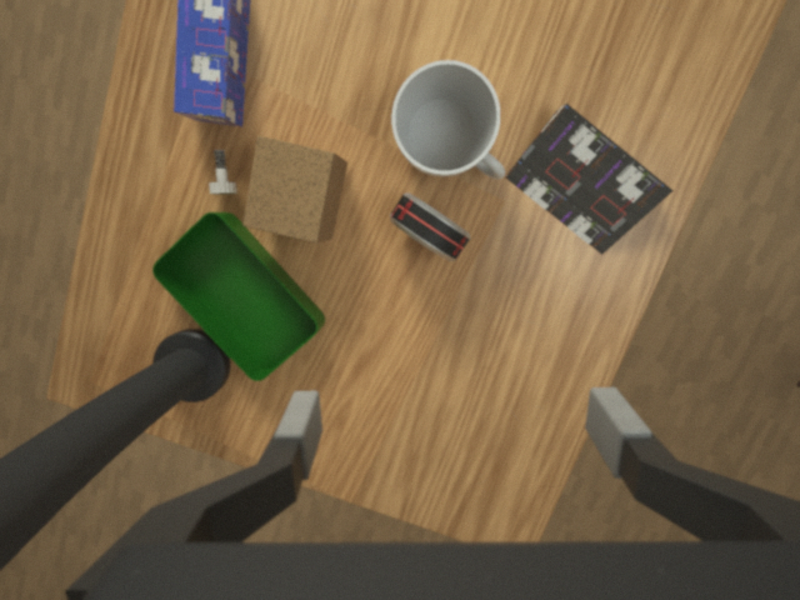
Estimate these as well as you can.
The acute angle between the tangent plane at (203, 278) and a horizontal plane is 0 degrees.
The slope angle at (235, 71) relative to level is 90 degrees.
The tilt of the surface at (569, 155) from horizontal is 23 degrees.
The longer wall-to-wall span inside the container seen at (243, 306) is 18 cm.
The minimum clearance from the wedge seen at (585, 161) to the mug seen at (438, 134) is 3 cm.
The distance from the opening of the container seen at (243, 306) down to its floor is 4 cm.
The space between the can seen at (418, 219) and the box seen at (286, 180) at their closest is 6 cm.
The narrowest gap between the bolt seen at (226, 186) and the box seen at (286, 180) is 4 cm.
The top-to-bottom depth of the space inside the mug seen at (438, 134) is 9 cm.
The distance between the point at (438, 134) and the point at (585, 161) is 16 cm.
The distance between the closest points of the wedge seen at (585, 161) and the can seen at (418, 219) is 8 cm.
